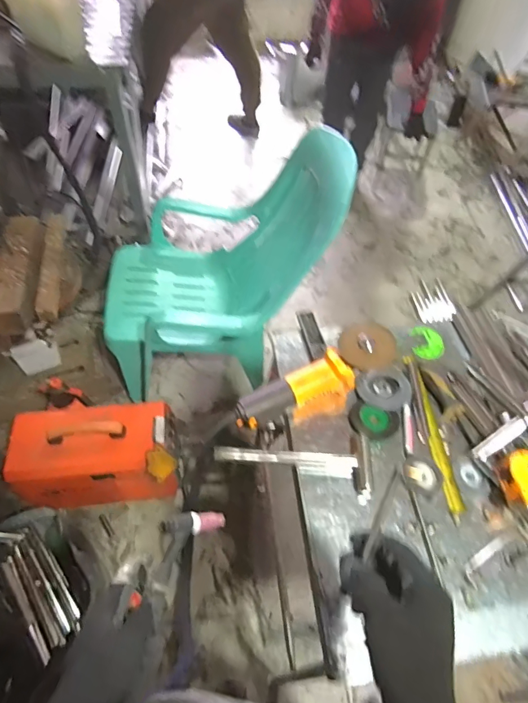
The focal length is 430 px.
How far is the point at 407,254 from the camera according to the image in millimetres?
2486

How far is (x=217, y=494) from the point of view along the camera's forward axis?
1.50 m

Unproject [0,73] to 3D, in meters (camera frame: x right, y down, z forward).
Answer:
(-0.987, -1.045, 1.628)

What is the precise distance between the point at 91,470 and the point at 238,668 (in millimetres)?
737

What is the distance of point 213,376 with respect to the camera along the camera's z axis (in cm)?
192.4

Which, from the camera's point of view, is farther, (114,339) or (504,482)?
(114,339)

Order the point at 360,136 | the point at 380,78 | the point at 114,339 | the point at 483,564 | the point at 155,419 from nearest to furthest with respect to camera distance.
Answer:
the point at 483,564, the point at 155,419, the point at 114,339, the point at 380,78, the point at 360,136

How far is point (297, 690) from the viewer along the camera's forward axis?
1203 mm

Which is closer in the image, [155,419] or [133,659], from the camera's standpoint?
[133,659]

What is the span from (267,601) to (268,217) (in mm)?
1292

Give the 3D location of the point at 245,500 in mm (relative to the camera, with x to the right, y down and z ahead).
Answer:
(-66, 524, 1522)

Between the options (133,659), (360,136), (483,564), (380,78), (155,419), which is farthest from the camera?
(360,136)

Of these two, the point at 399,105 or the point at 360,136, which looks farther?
the point at 360,136

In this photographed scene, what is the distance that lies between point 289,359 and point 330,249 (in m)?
1.78

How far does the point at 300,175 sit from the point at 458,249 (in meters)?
1.47

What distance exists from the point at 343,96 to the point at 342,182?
155.8cm

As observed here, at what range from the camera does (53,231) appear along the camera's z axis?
1.43 m

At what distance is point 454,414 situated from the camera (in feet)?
2.51

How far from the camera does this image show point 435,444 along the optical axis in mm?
724

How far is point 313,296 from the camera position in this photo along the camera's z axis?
218.4 cm

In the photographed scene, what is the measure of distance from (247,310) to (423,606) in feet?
4.11

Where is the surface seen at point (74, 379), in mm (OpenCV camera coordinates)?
(-732, 108, 1679)

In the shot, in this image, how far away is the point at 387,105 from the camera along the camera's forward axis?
2351 millimetres
